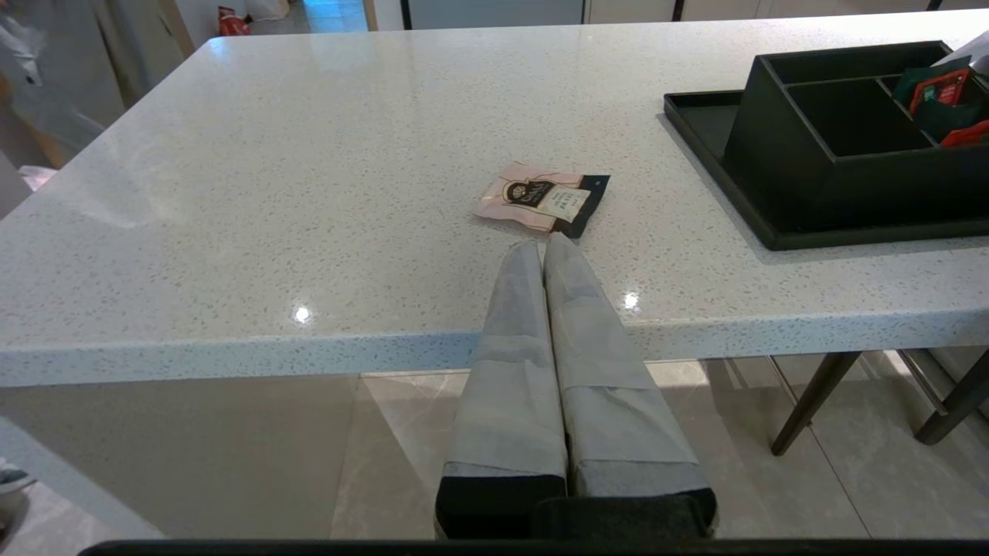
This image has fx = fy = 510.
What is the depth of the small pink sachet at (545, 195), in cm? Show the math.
Real span: about 8.8 cm
Opposite edges: (493, 183), (596, 208)
Span in the image = sqrt((596 - 493)^2 + (208 - 183)^2) = 106 px
Depth = focal length * real span / span in the image = 510 * 8.8 / 106 = 42.3 cm
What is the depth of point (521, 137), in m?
0.49
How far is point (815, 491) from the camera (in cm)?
111.3
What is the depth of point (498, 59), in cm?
64.4
